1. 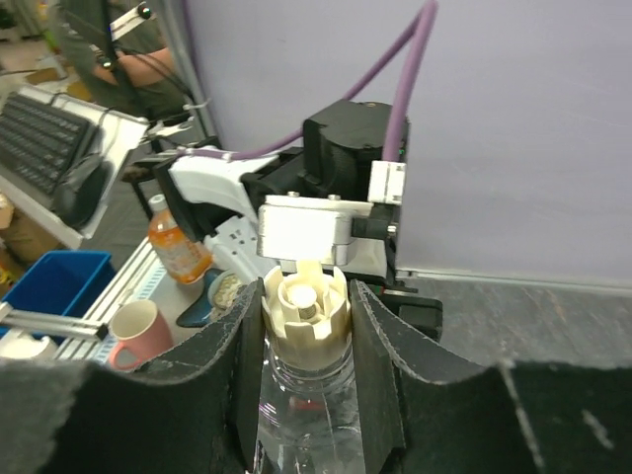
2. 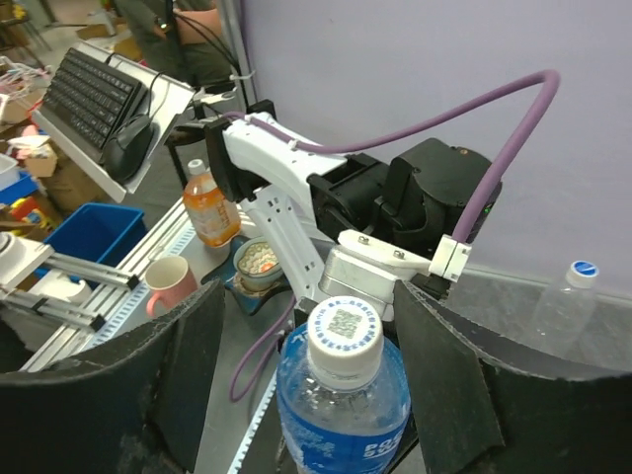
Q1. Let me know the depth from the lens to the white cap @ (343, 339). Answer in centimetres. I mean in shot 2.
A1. 14.5cm

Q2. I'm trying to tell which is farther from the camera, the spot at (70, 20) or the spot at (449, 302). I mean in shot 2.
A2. the spot at (70, 20)

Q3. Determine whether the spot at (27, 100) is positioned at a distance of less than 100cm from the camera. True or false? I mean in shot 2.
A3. false

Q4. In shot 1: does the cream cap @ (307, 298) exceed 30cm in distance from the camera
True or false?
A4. false

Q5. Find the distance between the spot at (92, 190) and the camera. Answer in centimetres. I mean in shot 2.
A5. 234.7cm

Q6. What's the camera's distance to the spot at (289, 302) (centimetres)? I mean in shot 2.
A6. 76.4cm

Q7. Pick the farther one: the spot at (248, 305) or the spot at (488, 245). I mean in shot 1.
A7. the spot at (488, 245)

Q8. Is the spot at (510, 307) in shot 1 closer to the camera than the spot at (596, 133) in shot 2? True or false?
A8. false

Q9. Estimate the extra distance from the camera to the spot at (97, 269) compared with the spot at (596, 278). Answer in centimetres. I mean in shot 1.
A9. 73.5cm

